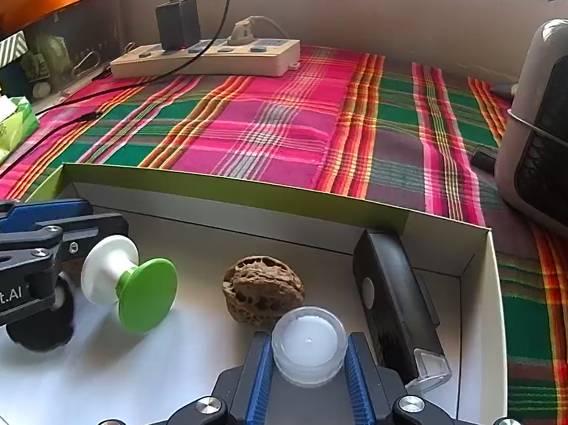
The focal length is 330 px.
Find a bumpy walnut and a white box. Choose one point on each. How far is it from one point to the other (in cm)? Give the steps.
Bumpy walnut: at (263, 295), depth ~ 11.8 cm
White box: at (480, 248), depth ~ 12.9 cm
Gap in the image plane ~ 9.3 cm
Depth gap = 12.9 - 11.8 = 1.1 cm
Distance = sqrt(gap in the image plane**2 + depth gap**2) = sqrt(9.3**2 + 1.1**2) = 9.4 cm
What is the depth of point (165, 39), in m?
0.318
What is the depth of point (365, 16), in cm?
36.0
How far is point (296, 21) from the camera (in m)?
0.388
